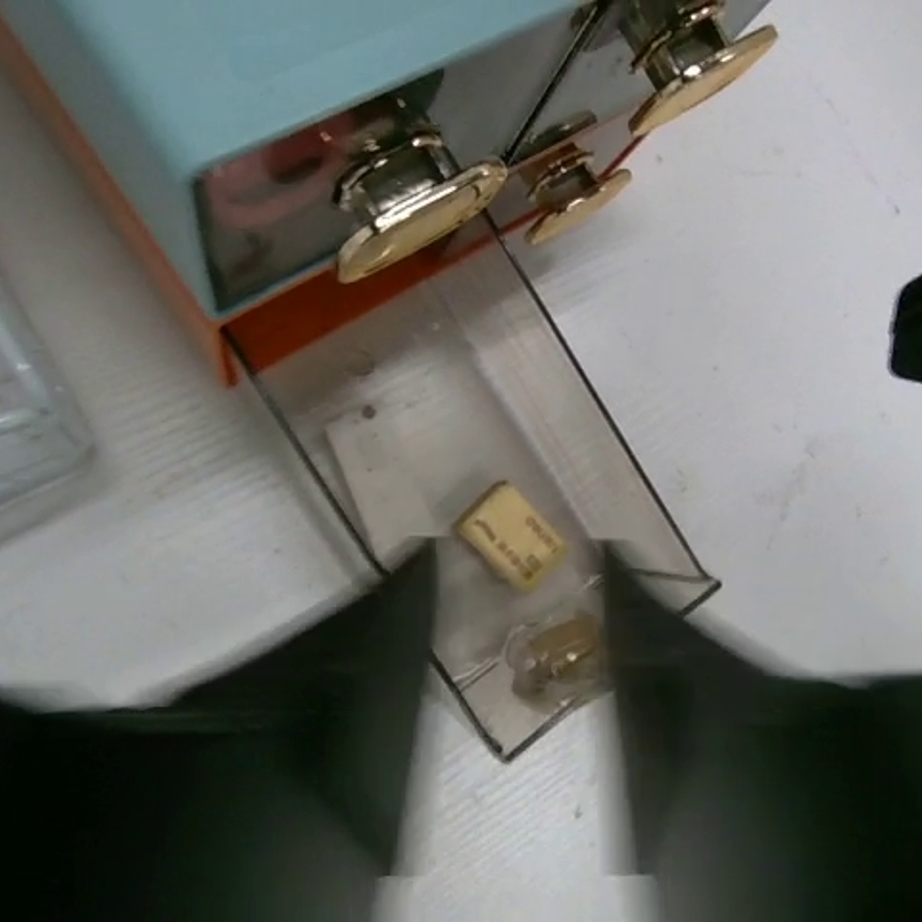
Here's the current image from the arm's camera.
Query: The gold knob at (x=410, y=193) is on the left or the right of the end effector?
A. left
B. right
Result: A
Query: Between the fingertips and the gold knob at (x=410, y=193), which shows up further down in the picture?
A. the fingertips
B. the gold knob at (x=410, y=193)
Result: A
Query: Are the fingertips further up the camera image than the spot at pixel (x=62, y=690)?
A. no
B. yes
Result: B
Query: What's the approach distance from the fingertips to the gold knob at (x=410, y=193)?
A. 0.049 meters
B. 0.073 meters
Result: A
